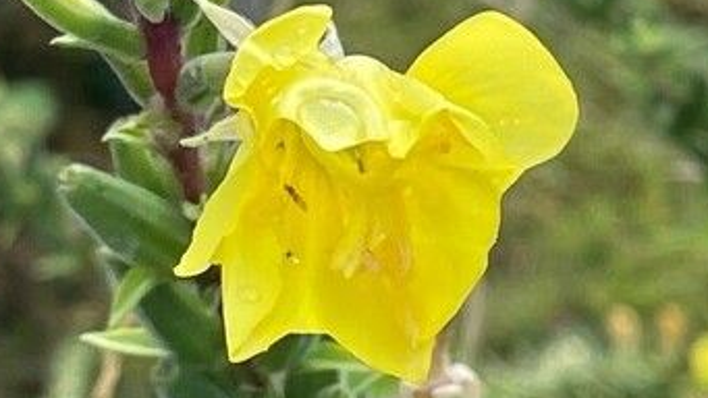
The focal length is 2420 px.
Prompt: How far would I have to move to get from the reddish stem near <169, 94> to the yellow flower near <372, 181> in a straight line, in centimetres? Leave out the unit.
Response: 2.2

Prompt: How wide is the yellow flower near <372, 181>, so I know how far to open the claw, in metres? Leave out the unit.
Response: 0.038

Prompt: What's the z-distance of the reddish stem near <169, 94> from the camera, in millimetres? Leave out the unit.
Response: 234

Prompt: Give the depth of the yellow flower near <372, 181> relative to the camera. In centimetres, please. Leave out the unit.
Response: 22.5

